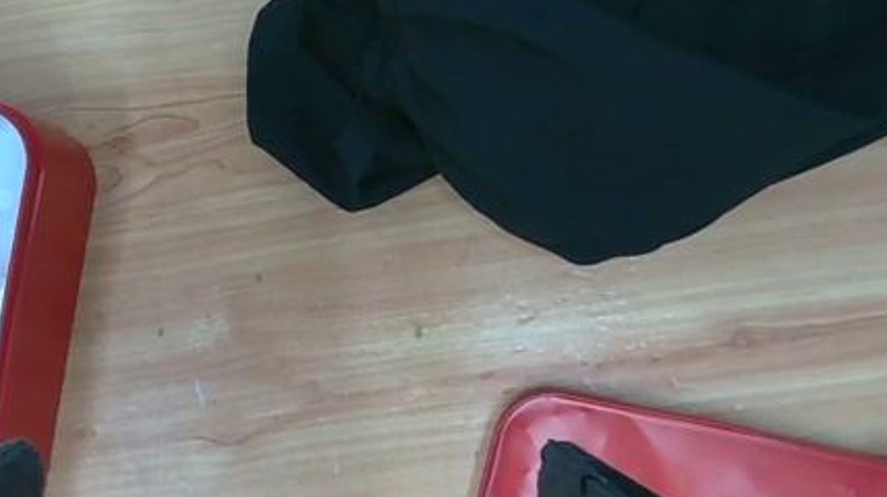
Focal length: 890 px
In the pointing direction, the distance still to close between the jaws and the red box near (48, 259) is 0.154m.
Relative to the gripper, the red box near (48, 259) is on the left.
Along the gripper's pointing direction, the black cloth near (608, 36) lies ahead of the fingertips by 0.161m.
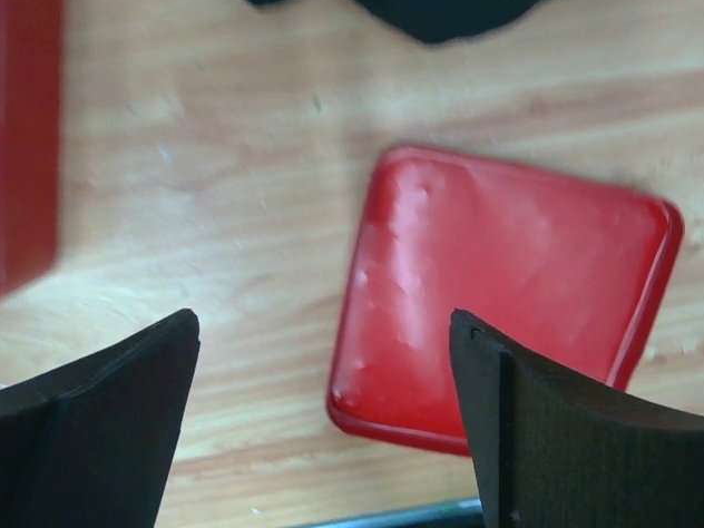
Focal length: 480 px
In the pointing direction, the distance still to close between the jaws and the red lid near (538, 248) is 0.110m.
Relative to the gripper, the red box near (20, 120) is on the left.
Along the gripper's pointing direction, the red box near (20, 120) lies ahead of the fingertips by 0.117m.
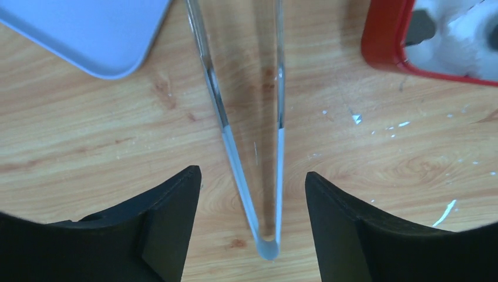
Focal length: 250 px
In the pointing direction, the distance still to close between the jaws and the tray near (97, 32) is 0.114m.
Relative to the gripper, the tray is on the left.
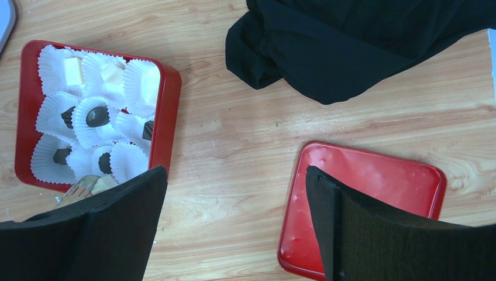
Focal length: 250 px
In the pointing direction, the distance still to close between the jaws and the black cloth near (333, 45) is 0.151m.
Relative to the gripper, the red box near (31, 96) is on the left.
